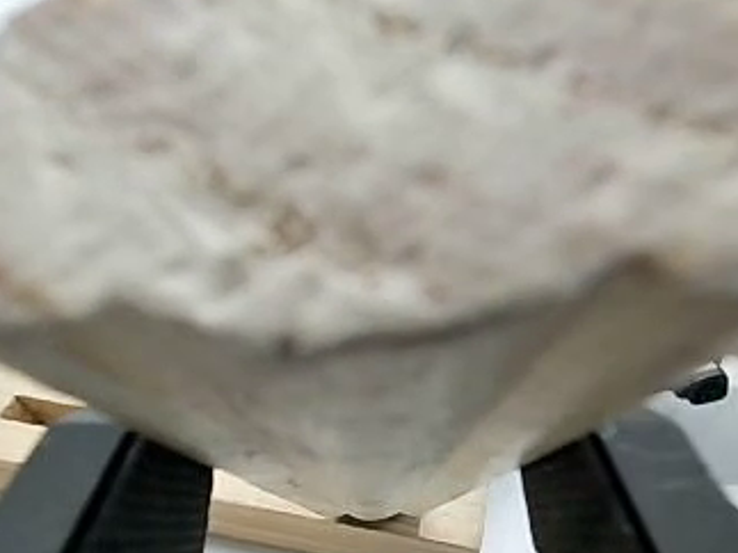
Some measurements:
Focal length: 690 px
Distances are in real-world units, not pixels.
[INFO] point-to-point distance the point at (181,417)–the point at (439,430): 1 in.
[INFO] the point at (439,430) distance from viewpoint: 2 in.
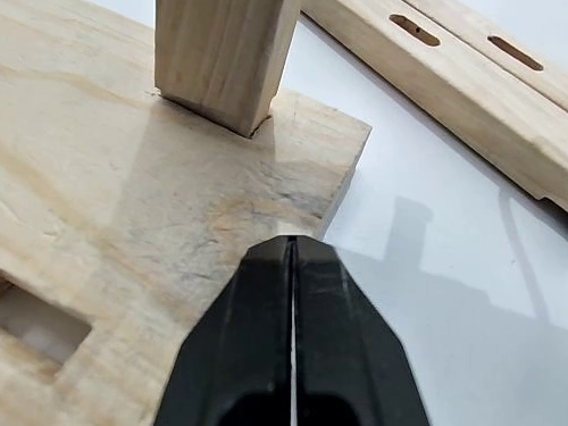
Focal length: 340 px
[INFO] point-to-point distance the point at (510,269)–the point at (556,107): 3 in.
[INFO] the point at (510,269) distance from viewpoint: 5 in.
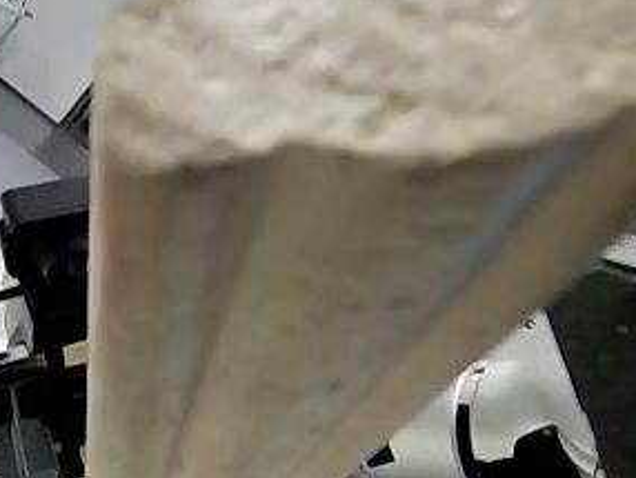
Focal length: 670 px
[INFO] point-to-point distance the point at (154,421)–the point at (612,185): 2 in.
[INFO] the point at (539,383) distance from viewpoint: 14 in.
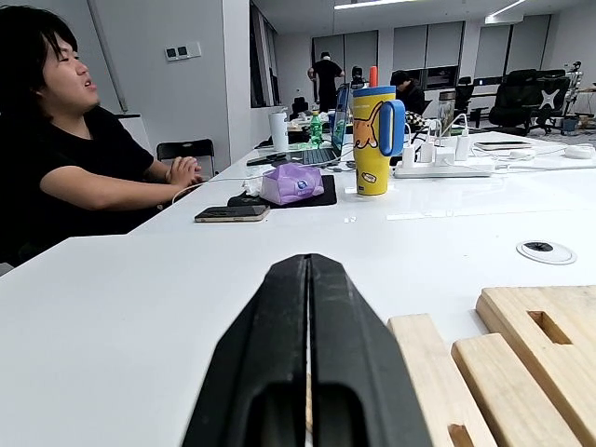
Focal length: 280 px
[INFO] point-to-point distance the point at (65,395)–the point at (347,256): 12 in.
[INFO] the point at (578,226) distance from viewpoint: 15 in.
